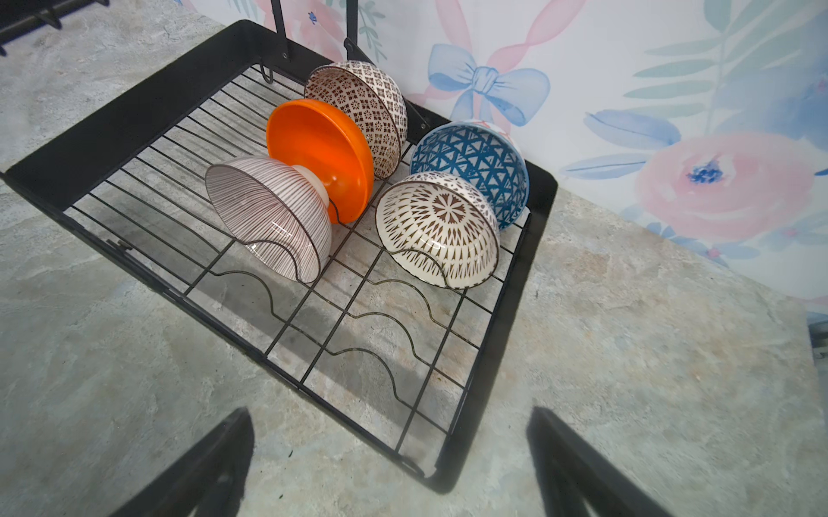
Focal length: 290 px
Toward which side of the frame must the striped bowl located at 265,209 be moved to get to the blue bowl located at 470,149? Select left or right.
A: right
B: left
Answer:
A: right
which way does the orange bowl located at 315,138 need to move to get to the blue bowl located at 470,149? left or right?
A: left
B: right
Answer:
B: right
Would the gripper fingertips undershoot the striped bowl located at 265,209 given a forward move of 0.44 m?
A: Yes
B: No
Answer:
B: No
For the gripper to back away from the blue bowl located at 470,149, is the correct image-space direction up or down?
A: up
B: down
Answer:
B: down
